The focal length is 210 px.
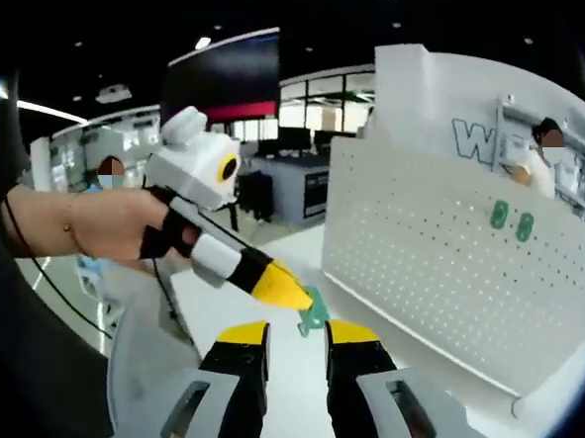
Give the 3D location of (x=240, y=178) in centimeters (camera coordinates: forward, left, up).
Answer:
(281.5, 72.7, 56.4)

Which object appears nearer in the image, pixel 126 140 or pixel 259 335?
pixel 259 335

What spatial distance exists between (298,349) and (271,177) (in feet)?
8.042

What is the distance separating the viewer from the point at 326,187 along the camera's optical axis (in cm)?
251.5

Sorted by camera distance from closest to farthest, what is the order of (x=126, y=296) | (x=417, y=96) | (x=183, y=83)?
(x=183, y=83), (x=126, y=296), (x=417, y=96)

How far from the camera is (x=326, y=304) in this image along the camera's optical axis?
0.475m

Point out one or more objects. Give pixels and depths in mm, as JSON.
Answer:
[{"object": "small green plastic hook", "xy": [310, 312], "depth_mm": 158}]

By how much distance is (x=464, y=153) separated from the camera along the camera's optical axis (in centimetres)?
183.9

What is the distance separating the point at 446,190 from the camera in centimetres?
27.0

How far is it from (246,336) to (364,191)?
388 millimetres

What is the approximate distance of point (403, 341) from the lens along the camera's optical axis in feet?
1.155

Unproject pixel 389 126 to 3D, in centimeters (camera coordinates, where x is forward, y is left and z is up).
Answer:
(236.3, -126.9, 123.8)

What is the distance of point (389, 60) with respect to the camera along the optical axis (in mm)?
1982

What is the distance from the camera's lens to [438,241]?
29.8 centimetres

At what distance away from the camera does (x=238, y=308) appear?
451 mm

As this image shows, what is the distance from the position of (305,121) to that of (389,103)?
2.404 metres

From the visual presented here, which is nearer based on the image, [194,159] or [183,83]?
[194,159]

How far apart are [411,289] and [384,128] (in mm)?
2664
